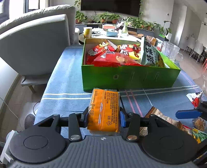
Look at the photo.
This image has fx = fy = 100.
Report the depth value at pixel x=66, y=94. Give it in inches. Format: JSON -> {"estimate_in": 8.1}
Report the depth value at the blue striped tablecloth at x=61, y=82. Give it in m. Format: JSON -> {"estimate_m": 0.232}
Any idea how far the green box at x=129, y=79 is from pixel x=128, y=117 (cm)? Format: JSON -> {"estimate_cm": 12.7}
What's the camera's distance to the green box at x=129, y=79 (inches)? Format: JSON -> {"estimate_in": 8.3}
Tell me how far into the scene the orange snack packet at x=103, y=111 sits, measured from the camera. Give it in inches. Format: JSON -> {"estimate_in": 4.8}
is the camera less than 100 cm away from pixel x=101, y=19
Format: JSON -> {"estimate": false}
